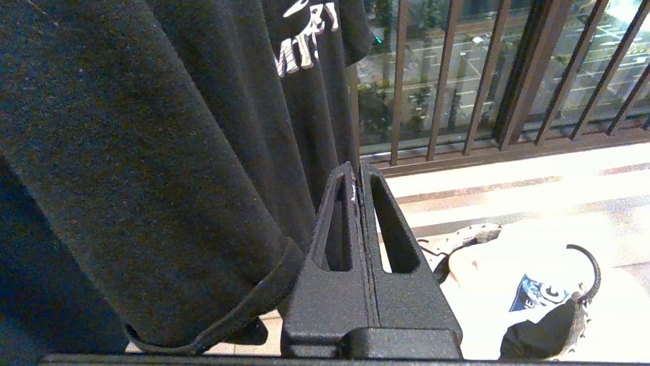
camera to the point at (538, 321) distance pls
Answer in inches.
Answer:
~29.8 inches.
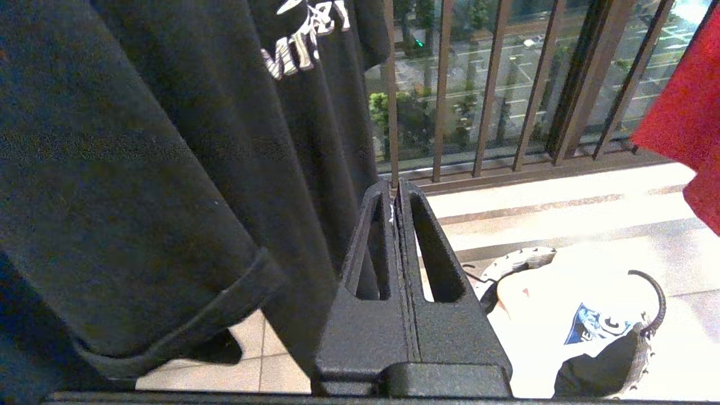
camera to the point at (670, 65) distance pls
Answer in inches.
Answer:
~39.0 inches.
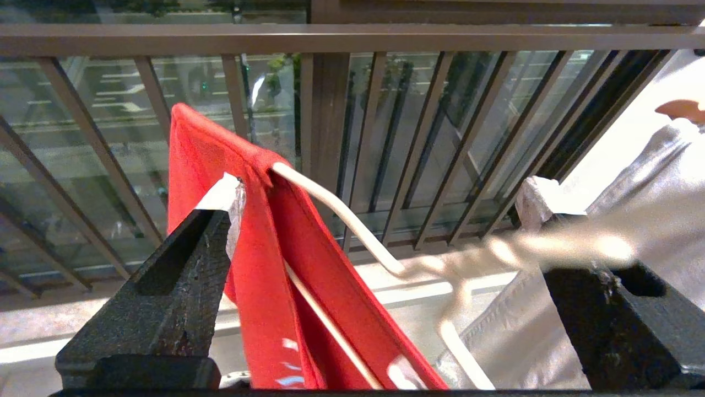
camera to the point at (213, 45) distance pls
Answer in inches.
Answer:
~18.4 inches.
